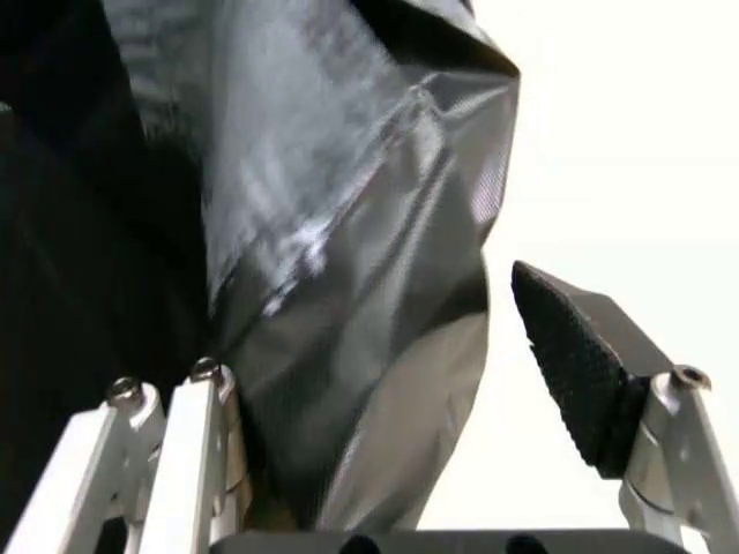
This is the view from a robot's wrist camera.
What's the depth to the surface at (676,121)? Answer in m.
approximately 0.200 m
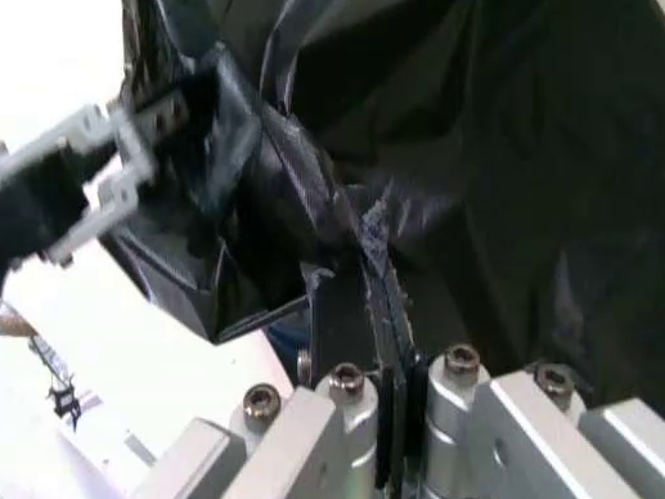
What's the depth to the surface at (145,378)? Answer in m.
approximately 0.549 m
